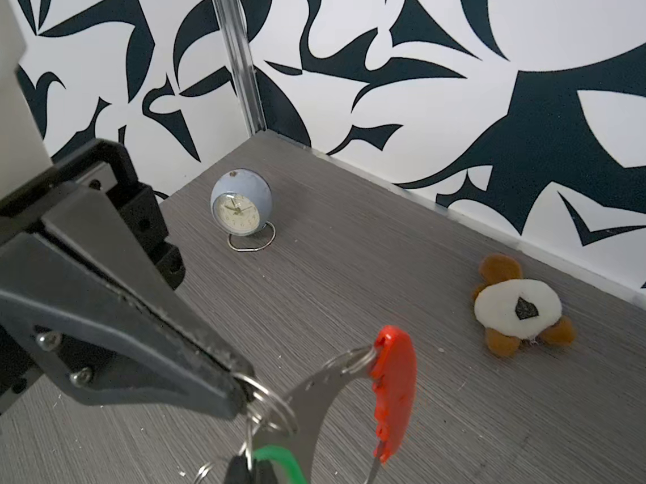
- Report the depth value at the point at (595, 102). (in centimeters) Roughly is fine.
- 42 cm
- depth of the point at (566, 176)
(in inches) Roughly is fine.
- 19 in
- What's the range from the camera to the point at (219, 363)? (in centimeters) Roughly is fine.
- 10 cm
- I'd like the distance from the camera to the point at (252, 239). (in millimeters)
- 578 mm
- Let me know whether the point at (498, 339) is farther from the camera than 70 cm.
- no
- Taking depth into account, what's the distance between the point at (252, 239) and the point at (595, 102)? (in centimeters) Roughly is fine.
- 42 cm
